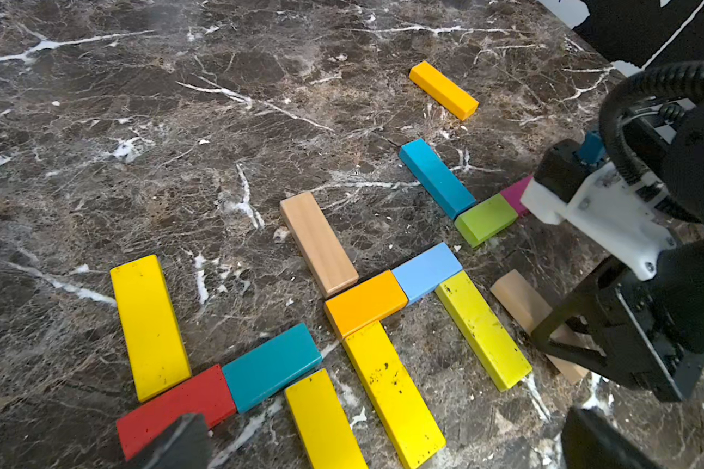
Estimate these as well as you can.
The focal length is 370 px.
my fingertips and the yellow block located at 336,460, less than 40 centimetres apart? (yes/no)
yes
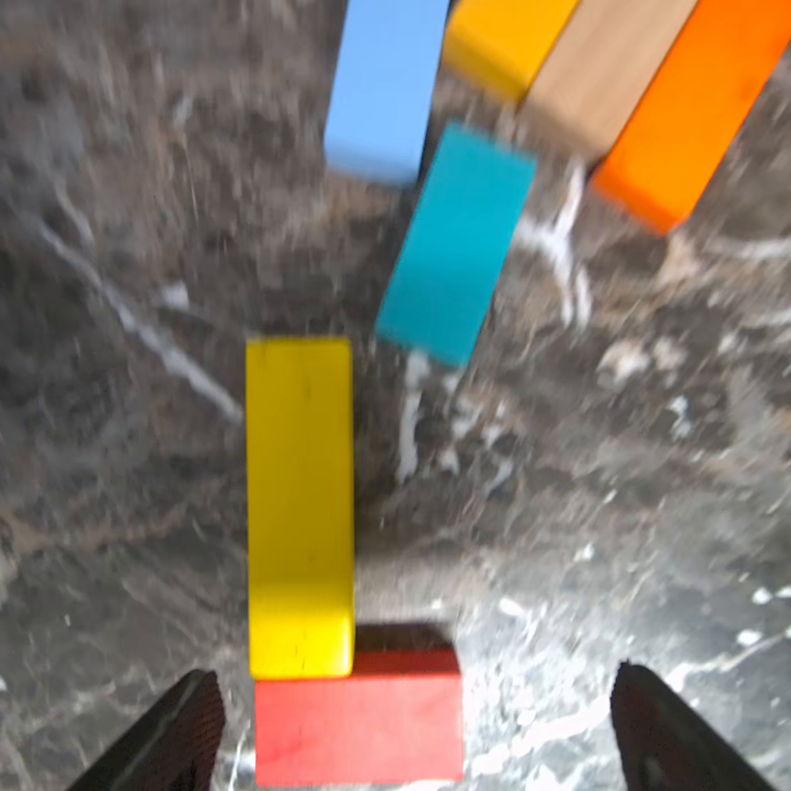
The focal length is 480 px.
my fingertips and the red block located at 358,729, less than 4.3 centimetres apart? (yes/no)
no
